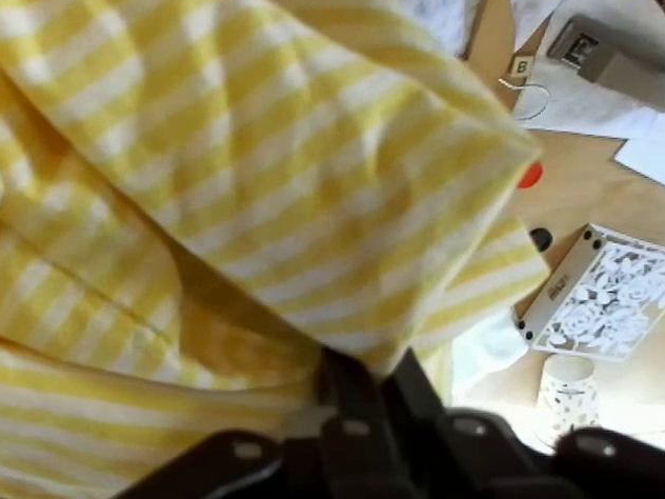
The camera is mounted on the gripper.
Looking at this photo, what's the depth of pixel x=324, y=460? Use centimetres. 11.7 cm
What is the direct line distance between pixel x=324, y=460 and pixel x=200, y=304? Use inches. 2.1 in
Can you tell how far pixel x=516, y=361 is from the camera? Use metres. 0.987 m
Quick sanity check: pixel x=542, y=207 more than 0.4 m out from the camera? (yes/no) yes
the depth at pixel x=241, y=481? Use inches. 4.3 in
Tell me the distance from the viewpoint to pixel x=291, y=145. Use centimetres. 14.5 cm
